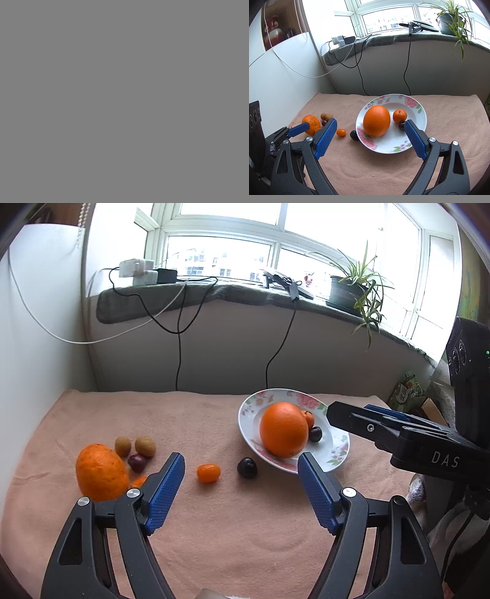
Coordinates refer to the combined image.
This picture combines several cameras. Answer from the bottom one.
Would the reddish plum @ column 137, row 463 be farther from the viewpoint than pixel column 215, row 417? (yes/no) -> No.
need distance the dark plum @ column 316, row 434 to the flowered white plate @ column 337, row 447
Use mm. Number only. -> 40
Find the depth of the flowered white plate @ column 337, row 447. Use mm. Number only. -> 252
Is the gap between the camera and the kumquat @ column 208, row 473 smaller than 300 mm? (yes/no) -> Yes.
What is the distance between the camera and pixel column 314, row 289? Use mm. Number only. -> 1001
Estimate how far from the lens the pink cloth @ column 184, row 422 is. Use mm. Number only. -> 280
